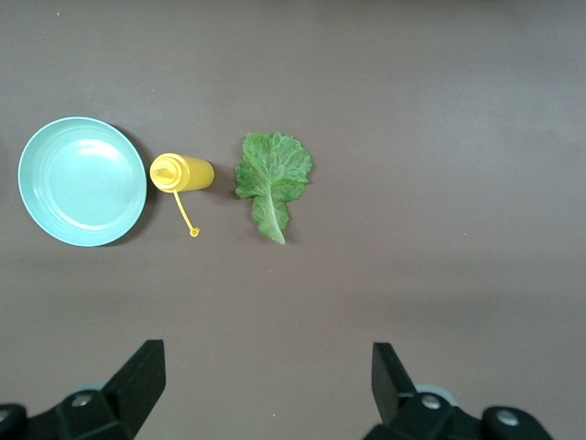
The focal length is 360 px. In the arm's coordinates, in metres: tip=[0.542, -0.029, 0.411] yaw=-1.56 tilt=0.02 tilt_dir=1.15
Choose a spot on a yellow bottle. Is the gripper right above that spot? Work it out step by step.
Yellow bottle: at (182, 172)
Going straight down, the gripper lands at: (290, 230)
Error right in the image ≈ -0.124 m
Error up in the image ≈ 0.091 m
Image right, in the arm's axes = (cos(yaw), sin(yaw)) = (cos(-1.56), sin(-1.56)) = (0.011, -1.000)
Image up, in the arm's axes = (-sin(yaw), cos(yaw)) = (1.000, 0.011)
Move = error right × image right + error up × image up = -0.124 × (0.011, -1.000) + 0.091 × (1.000, 0.011) = (0.090, 0.125) m
Target = tip + move = (0.542, -0.029) + (0.090, 0.125) = (0.632, 0.096) m
Distance to move = √(0.090² + 0.125²) = 0.154 m
Lined up (within 0.02 m)? 0.154 ≥ 0.02, so no
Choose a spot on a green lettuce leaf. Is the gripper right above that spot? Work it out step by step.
Green lettuce leaf: at (272, 174)
Going straight down, the gripper lands at: (290, 230)
Error right in the image ≈ -0.026 m
Error up in the image ≈ 0.090 m
Image right, in the arm's axes = (cos(yaw), sin(yaw)) = (cos(-1.56), sin(-1.56)) = (0.011, -1.000)
Image up, in the arm's axes = (-sin(yaw), cos(yaw)) = (1.000, 0.011)
Move = error right × image right + error up × image up = -0.026 × (0.011, -1.000) + 0.090 × (1.000, 0.011) = (0.090, 0.027) m
Target = tip + move = (0.542, -0.029) + (0.090, 0.027) = (0.632, -0.002) m
Distance to move = √(0.090² + 0.027²) = 0.094 m
Lined up (within 0.02 m)? 0.094 ≥ 0.02, so no
